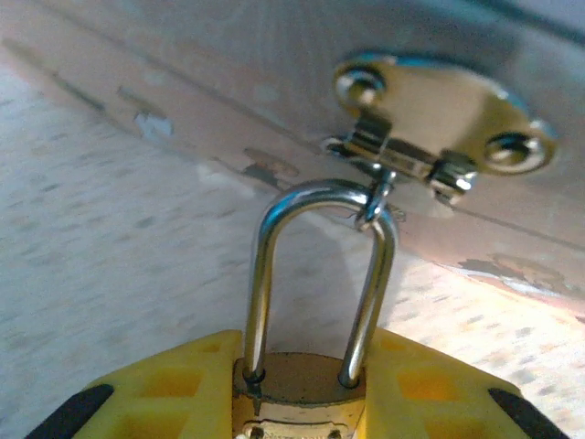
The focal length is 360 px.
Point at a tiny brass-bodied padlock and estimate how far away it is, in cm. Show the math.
Location: (291, 395)
Edge pixels: (249, 302), (375, 322)
Span in the image = √((375 - 249)² + (322 - 302)²) = 128 px
True span ≈ 2.6 cm
Depth = focal length · true span / span in the image = 360 · 2.6 / 128 = 7.3 cm
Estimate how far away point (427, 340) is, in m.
0.105
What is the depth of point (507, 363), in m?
0.104
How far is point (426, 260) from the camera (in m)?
0.107
